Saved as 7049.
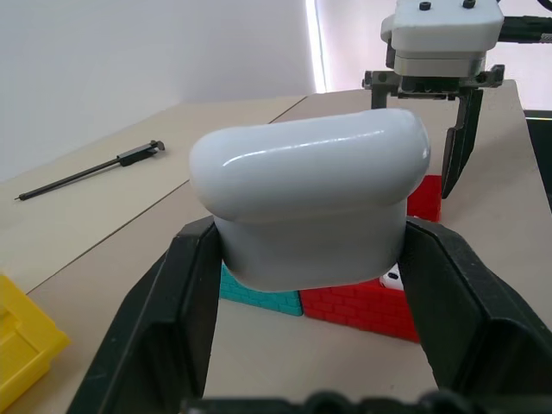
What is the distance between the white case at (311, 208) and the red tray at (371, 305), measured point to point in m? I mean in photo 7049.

0.132 m

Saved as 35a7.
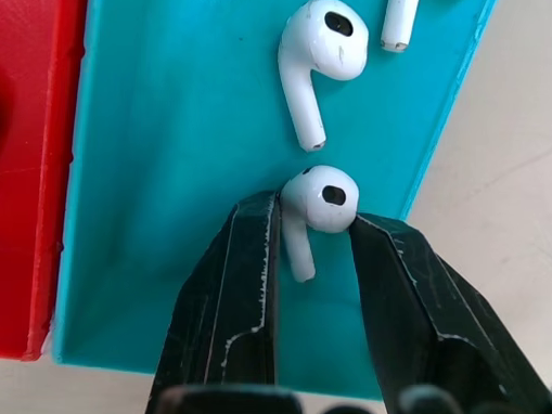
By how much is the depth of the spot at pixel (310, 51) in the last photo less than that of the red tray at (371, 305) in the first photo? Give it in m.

0.103 m

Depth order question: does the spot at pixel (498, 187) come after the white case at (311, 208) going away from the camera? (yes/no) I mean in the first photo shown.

yes

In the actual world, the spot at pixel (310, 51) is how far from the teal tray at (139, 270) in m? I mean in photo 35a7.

0.062 m

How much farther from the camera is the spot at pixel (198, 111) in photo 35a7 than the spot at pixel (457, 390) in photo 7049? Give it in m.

0.025 m

